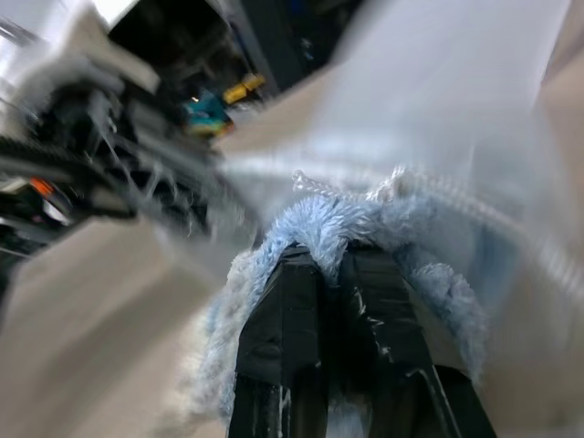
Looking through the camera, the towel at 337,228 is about 7.9 cm away.
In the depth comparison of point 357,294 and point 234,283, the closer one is point 357,294.
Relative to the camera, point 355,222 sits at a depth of 7.9 cm.
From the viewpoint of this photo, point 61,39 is 13.4 cm away.
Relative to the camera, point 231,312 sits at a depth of 9.6 cm.
